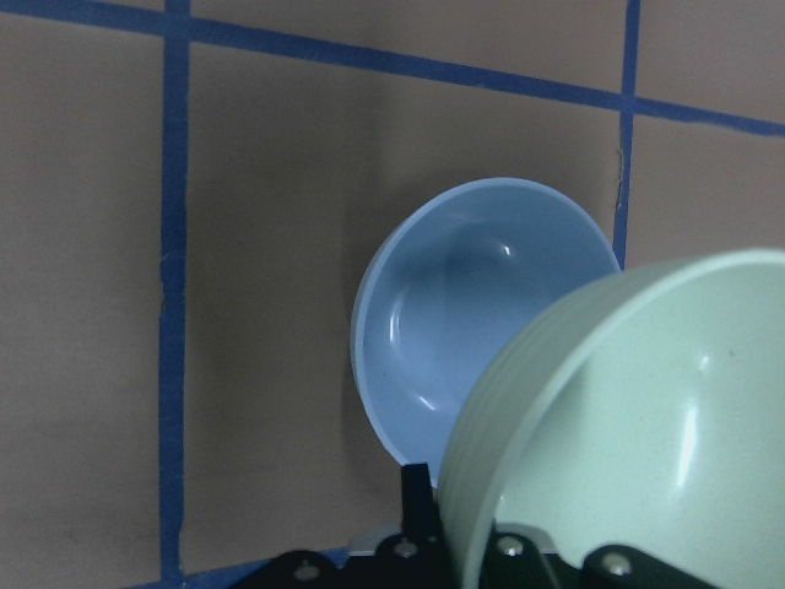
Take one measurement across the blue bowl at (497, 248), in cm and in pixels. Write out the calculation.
True size ≈ 12.5 cm
Opposite edges: (367, 413), (556, 191)
Apparent size = √((556 − 367)² + (413 − 191)²) = 292 px
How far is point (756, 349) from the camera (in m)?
0.177
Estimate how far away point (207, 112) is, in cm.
24.1
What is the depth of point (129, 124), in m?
0.230
